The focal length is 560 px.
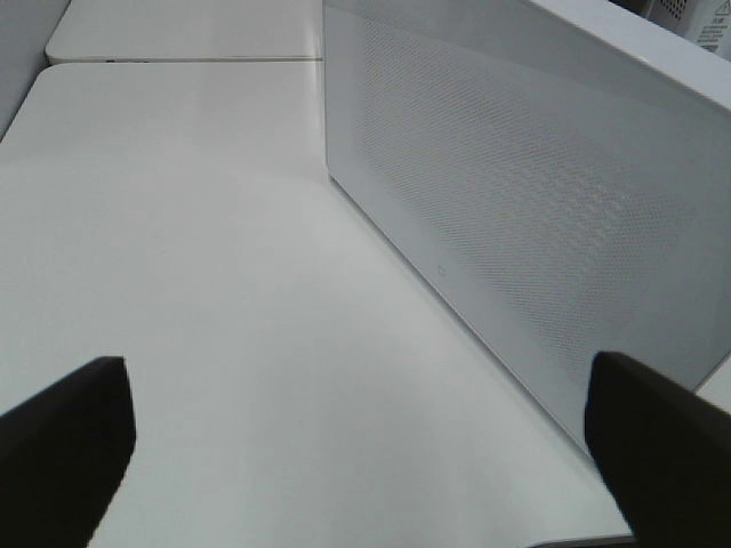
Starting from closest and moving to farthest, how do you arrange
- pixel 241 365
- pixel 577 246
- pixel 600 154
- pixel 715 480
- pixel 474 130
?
pixel 715 480
pixel 600 154
pixel 577 246
pixel 474 130
pixel 241 365

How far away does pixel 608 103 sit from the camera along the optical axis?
243mm

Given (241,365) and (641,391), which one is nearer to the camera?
(641,391)

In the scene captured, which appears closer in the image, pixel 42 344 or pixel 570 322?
pixel 570 322

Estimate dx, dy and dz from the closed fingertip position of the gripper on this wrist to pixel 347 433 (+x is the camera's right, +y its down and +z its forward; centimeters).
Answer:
(-1.0, 8.9, 25.1)

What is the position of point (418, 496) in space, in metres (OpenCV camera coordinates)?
(0.034, 0.151, 0.347)

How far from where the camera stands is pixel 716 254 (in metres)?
0.228

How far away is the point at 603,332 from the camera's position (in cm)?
30.2

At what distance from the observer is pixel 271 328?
42.6cm

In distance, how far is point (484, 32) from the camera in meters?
0.288

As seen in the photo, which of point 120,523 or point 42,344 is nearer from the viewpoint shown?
point 120,523

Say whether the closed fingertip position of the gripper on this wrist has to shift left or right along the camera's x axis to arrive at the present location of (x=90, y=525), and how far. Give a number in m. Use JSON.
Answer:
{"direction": "left", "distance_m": 0.049}

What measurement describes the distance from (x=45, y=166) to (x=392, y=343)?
0.377 m

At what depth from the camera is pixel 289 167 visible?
0.550 metres

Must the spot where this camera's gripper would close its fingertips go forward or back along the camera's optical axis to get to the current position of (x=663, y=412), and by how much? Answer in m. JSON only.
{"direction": "back", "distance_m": 0.025}

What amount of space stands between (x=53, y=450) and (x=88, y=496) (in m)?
0.016

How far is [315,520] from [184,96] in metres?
0.469

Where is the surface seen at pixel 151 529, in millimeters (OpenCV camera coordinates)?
(-123, 162, 330)

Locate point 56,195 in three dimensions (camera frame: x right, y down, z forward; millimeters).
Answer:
(-277, -48, 514)

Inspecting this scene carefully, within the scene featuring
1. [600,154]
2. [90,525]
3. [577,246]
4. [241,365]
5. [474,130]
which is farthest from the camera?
[241,365]

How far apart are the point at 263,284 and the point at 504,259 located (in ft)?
0.648

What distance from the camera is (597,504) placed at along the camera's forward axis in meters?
0.348

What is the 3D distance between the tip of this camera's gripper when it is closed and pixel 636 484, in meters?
0.054

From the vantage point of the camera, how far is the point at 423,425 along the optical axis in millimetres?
377

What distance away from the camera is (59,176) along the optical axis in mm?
532

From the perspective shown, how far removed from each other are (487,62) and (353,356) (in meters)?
0.223

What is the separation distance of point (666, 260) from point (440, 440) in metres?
0.190
